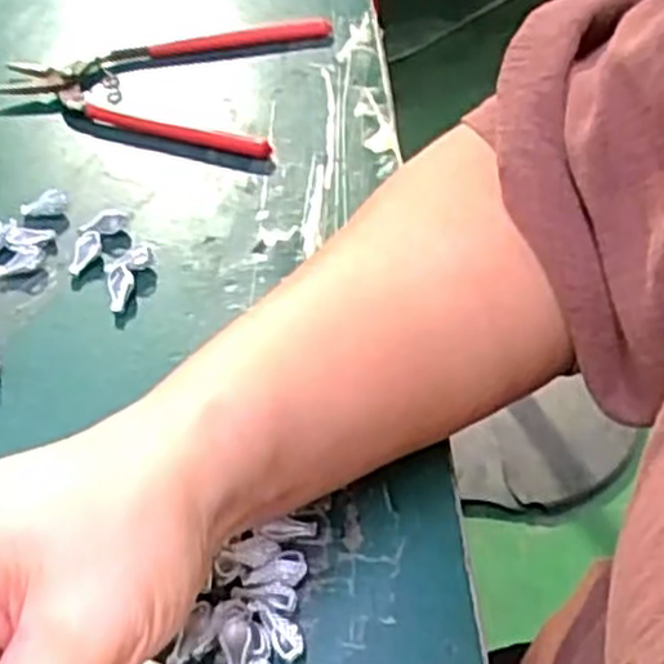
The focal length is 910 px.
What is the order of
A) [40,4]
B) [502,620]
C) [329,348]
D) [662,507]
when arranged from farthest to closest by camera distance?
[502,620], [40,4], [329,348], [662,507]

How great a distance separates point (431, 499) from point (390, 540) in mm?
21

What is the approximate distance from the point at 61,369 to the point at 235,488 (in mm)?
138

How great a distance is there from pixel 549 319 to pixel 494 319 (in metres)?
0.022

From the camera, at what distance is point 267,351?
0.837 feet

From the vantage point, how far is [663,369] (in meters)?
0.288

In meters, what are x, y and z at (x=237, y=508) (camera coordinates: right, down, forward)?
(-0.025, 0.047, 0.241)

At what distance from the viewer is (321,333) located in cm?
26.8

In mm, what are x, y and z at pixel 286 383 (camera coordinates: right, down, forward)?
(-13, 14, 252)

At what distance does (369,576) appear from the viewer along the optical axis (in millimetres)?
289

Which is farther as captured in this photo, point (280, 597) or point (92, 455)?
point (280, 597)

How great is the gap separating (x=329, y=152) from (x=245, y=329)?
0.191m

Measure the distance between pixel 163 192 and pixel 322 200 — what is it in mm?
73

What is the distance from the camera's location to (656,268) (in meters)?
0.269

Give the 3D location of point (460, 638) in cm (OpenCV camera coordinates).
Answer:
(3.8, 9.2, 27.6)

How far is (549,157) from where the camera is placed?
304 mm

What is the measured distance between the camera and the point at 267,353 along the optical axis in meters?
0.255

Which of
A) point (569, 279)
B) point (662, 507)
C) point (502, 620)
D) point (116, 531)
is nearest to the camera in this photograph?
point (116, 531)

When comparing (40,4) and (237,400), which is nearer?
(237,400)

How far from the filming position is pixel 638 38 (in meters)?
0.280

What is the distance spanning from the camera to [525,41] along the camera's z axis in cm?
31.9

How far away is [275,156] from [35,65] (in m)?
0.152

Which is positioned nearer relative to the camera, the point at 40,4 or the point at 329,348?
the point at 329,348
